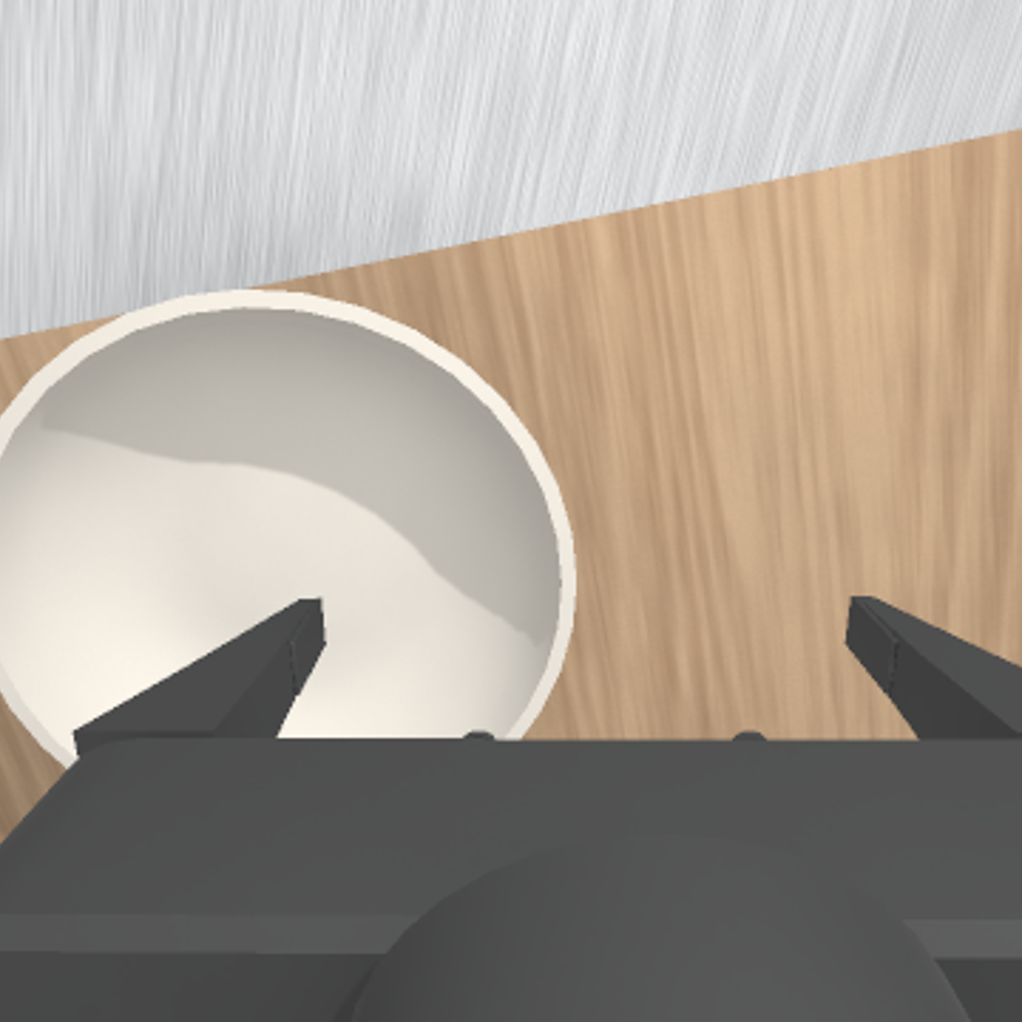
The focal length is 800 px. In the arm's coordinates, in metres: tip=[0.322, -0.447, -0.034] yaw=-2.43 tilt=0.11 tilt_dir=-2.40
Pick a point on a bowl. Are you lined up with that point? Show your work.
Bowl: at (259, 509)
Going straight down, the gripper lands at: (562, 567)
Error right in the picture ~ -0.067 m
Error up in the picture ~ 0.019 m
Picture right, in the arm's axes = (cos(yaw), sin(yaw)) = (cos(-2.43), sin(-2.43)) = (-0.757, -0.653)
Picture up, in the arm's axes = (-sin(yaw), cos(yaw)) = (0.653, -0.757)
Move = error right * picture right + error up * picture up = -0.067 * (-0.757, -0.653) + 0.019 * (0.653, -0.757) = (0.063, 0.029) m
Target = tip + move = (0.322, -0.447) + (0.063, 0.029) = (0.385, -0.418) m
Distance to move = sqrt(0.063**2 + 0.029**2) = 0.069 m
Lined up (within 0.02 m)? 0.069 >= 0.02, so no
